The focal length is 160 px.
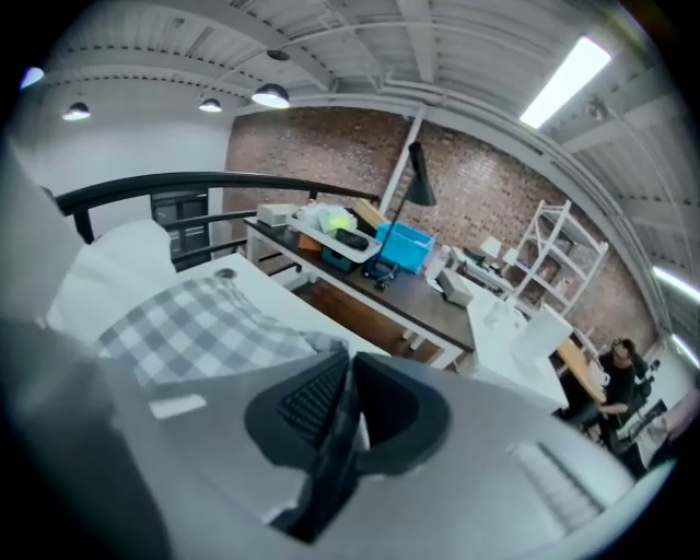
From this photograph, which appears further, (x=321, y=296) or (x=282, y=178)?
(x=321, y=296)

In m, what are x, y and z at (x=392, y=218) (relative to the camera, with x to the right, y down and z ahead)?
(0.665, -0.894, 2.600)

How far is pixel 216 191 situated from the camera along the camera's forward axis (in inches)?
178.56

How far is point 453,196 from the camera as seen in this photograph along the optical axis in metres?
2.077

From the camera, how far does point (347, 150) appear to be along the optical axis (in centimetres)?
256.0

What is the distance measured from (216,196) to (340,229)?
672.5 centimetres

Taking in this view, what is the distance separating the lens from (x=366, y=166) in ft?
8.242

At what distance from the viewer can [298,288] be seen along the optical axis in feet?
5.308

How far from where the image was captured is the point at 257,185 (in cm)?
80.9

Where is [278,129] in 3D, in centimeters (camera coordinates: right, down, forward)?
(-175.3, -343.4, 303.8)

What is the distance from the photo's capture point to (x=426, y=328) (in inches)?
20.51

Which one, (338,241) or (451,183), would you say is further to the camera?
(451,183)

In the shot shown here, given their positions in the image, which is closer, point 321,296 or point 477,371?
point 477,371

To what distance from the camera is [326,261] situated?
2.135ft

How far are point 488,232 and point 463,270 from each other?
122.9 cm

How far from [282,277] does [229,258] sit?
3.600 feet

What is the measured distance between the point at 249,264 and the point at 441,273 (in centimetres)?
86.2
